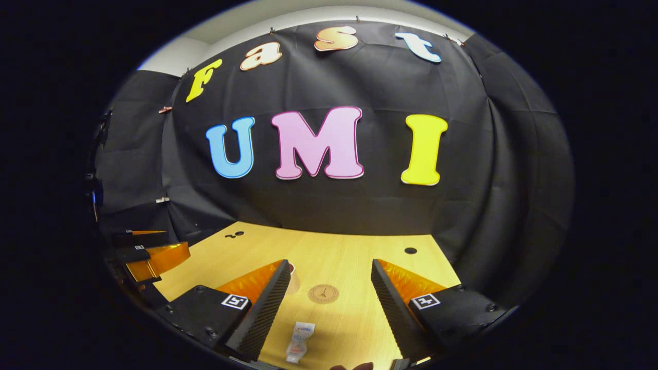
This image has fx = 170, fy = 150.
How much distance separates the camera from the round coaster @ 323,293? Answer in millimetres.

Roughly 366 mm

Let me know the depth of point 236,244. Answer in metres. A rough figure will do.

Roughly 0.64 m

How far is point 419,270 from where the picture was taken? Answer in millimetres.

Roughly 404 mm

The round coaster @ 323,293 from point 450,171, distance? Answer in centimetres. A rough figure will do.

Roughly 65 cm

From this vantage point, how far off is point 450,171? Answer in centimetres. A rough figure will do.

Roughly 52 cm

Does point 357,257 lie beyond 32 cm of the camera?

Yes

